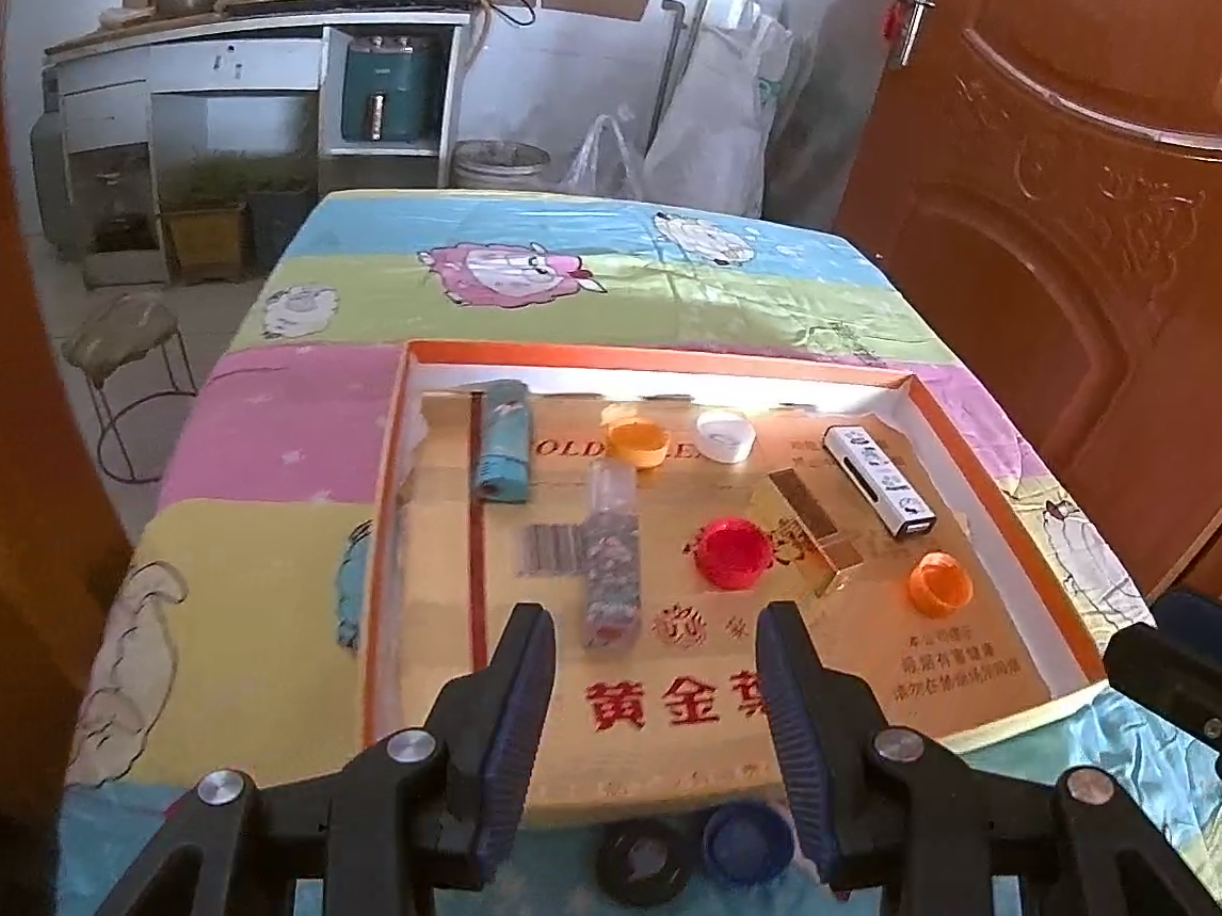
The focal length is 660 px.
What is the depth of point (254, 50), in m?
1.10
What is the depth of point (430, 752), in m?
0.07
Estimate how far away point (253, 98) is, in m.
1.40
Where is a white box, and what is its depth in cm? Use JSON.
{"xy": [881, 480], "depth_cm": 32.6}
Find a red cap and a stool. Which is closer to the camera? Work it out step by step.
Red cap: at (734, 551), depth ≈ 27.1 cm
Stool: at (129, 336), depth ≈ 85.8 cm
Depths: 27.1 < 85.8
Closer: red cap
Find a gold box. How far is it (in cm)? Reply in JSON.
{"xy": [812, 533], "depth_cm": 27.4}
